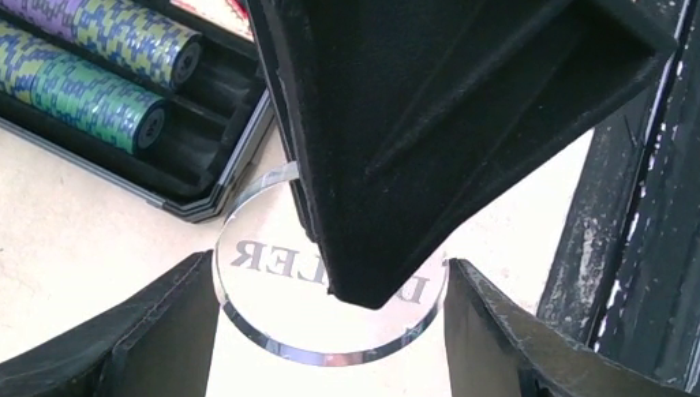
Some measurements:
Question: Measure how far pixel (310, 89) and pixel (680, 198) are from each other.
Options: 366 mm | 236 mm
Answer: 366 mm

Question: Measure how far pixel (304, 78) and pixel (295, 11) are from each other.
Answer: 11 mm

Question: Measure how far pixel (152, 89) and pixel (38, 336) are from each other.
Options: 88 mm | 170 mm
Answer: 170 mm

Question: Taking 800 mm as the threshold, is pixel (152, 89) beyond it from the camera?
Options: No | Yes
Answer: No

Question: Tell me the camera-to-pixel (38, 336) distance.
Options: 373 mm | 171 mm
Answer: 373 mm

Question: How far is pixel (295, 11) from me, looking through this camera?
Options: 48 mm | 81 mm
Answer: 81 mm

